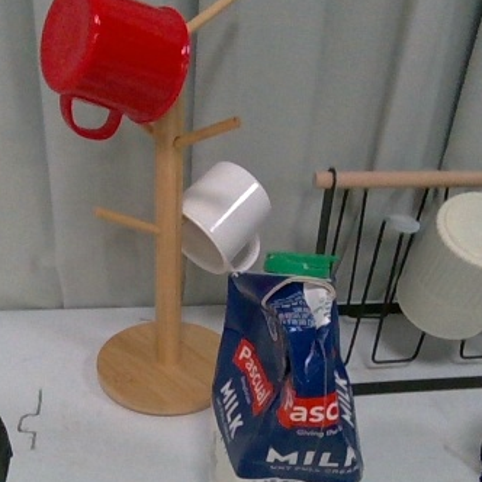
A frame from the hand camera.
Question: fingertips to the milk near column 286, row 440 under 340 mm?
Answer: Yep

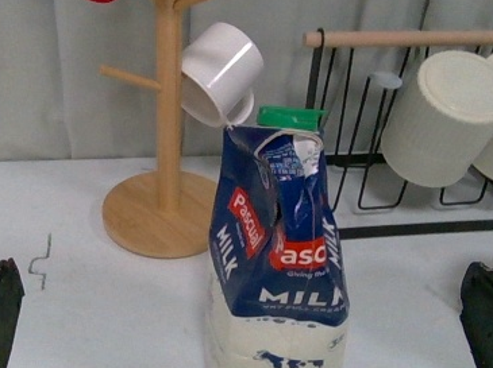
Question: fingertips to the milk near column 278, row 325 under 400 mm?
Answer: Yep

